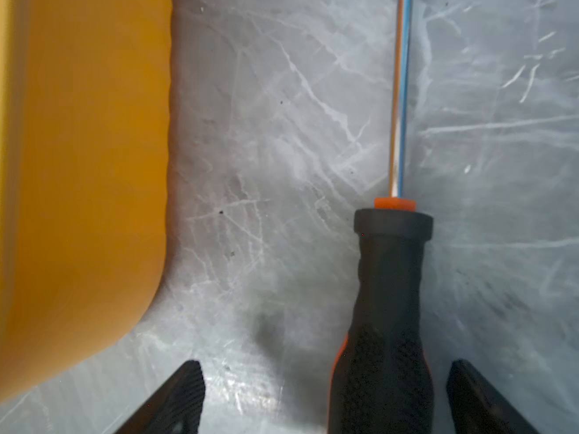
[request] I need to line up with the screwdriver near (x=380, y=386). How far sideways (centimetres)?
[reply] Right 1.4 centimetres.
